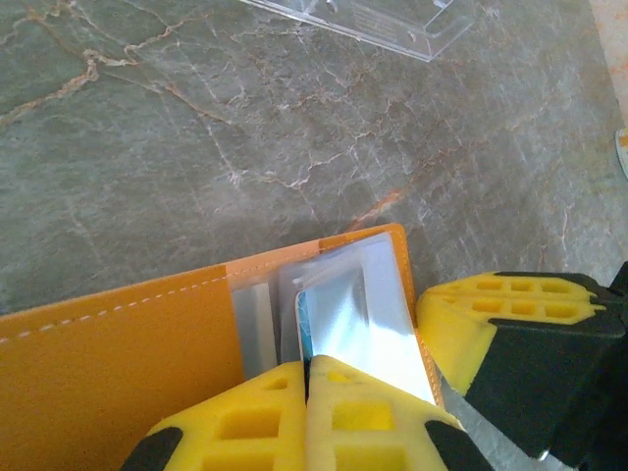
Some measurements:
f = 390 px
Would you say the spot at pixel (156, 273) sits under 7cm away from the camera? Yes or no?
No
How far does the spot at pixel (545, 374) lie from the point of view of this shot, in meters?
I'd say 0.130m.
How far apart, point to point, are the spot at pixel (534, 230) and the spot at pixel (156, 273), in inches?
Just about 10.4in.
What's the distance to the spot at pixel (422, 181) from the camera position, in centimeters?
About 20.2cm from the camera.
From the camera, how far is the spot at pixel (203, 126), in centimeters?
Roughly 12.9cm.
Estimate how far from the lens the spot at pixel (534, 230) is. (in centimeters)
Approximately 27.7cm.
